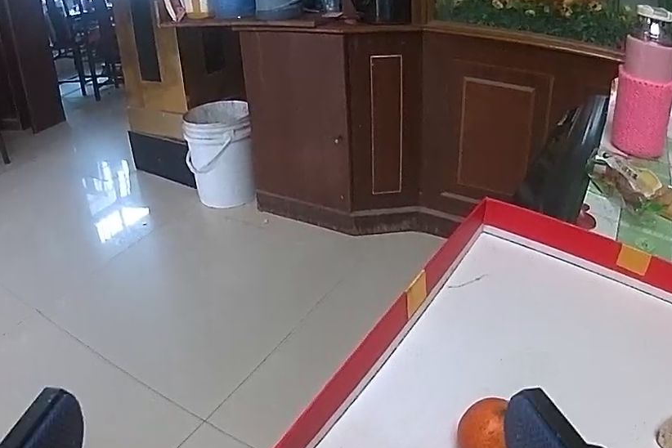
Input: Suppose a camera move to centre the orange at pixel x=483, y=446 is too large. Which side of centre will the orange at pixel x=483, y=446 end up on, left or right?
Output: Left
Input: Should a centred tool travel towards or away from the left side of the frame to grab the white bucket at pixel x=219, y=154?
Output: Towards
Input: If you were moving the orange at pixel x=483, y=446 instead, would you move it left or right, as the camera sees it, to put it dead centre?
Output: Left
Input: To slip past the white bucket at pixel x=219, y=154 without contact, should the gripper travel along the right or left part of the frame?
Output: Right
